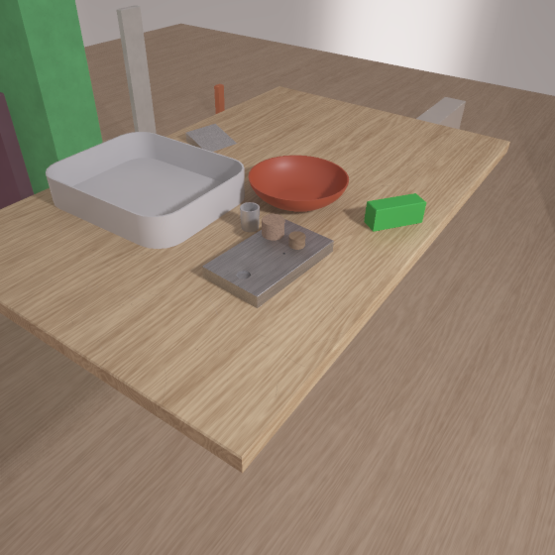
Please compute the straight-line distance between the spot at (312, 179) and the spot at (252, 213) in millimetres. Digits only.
217

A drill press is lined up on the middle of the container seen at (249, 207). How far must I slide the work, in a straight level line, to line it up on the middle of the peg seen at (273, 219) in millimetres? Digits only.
69

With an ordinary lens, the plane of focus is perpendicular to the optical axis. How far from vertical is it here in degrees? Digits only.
38

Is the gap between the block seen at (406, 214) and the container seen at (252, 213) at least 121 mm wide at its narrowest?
Yes.

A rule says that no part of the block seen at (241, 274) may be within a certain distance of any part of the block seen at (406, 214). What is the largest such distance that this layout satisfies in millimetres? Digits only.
100

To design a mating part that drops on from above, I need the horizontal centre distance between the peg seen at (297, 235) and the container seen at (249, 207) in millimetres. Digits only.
118

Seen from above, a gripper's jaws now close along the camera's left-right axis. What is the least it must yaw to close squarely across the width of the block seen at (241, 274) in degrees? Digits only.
38

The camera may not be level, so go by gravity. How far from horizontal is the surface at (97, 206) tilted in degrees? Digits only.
90

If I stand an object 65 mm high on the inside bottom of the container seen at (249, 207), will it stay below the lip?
No.

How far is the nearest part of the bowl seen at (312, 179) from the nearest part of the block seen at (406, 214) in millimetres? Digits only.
50

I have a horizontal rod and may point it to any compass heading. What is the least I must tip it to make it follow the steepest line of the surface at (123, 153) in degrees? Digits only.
90

